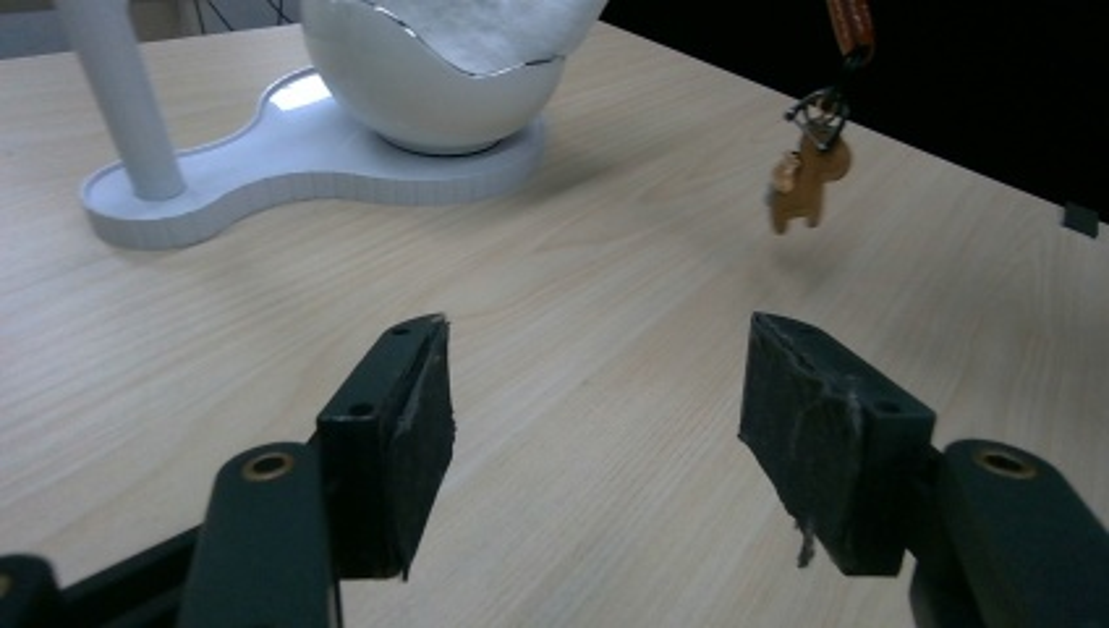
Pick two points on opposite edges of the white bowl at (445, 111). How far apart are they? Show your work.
Physical size: about 11.3 cm
Edges: (309, 53), (534, 116)
Size in pixels = sqrt((534 - 309)^2 + (116 - 53)^2) = 234 px
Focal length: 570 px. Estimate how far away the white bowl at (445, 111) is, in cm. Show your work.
Distance = focal length * physical size / size in pixels = 570 * 11.3 / 234 = 27.5 cm
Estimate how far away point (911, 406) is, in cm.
6.9
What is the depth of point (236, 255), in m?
0.248
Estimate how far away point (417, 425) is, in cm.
7.9
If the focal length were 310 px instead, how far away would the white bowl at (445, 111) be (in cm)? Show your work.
Distance = focal length * physical size / size in pixels = 310 * 11.3 / 234 = 15.0 cm
